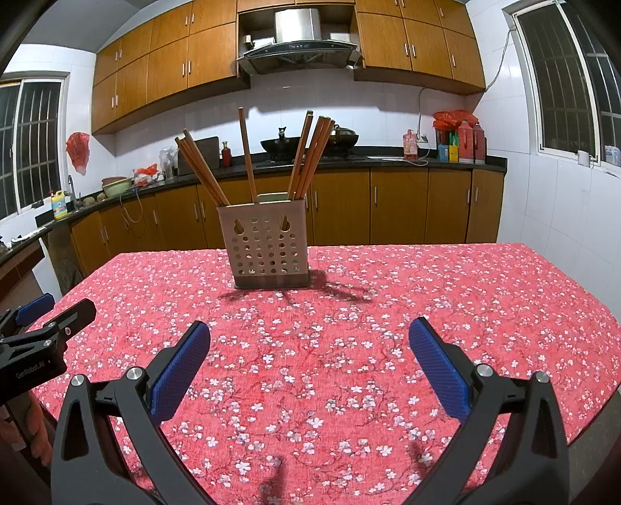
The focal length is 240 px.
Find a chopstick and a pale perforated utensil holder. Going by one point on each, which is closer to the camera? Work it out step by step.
Chopstick: at (302, 146), depth ~ 27.8 cm
Pale perforated utensil holder: at (266, 256), depth ~ 37.1 cm
Comparison: 27.8 < 37.1
Closer: chopstick
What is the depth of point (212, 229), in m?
1.558
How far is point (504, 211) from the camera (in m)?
1.439
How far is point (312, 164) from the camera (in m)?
0.296
